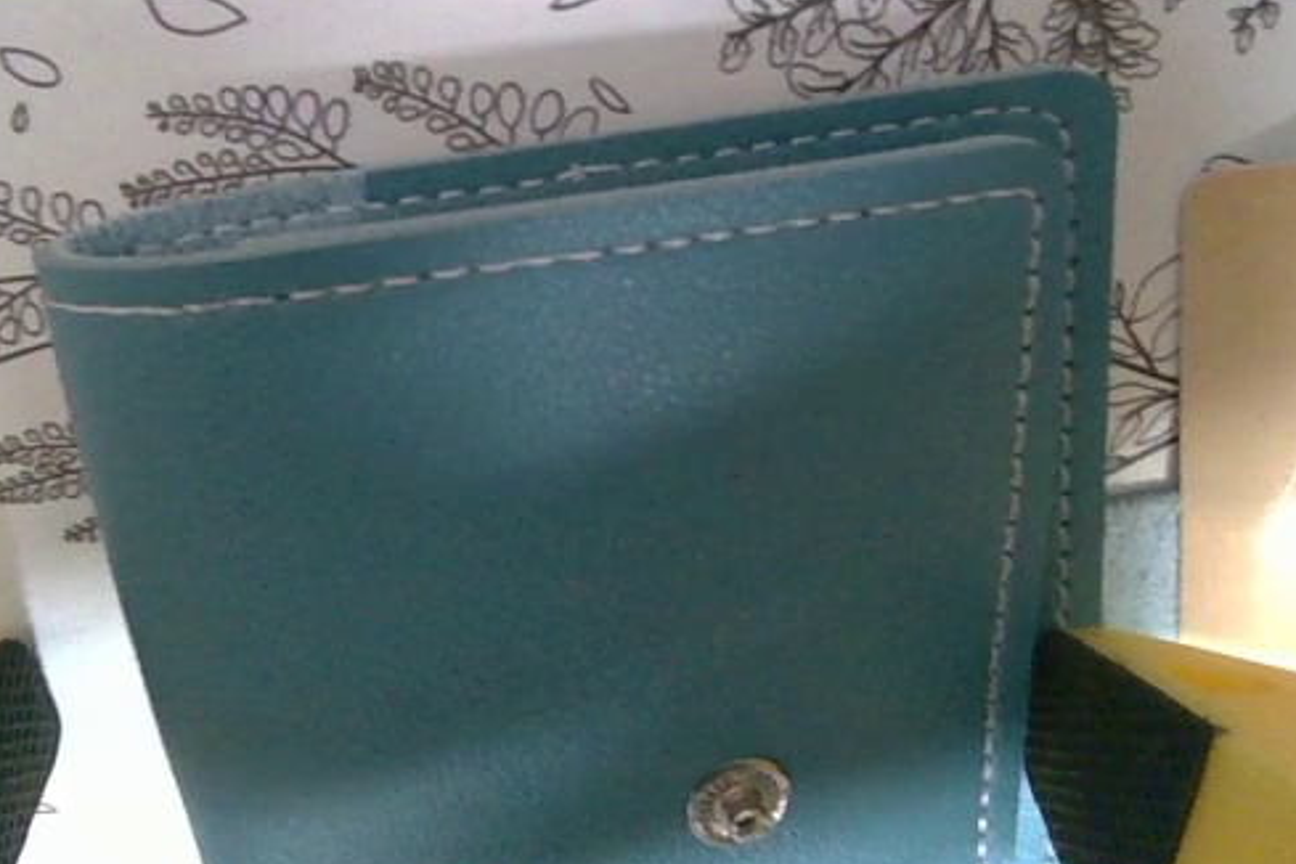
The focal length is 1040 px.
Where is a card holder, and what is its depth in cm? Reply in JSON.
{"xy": [549, 483], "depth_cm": 7.3}
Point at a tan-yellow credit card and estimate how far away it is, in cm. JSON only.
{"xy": [1262, 409], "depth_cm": 9.5}
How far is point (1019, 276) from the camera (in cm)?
7.6
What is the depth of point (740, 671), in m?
0.081
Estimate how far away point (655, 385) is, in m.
0.072
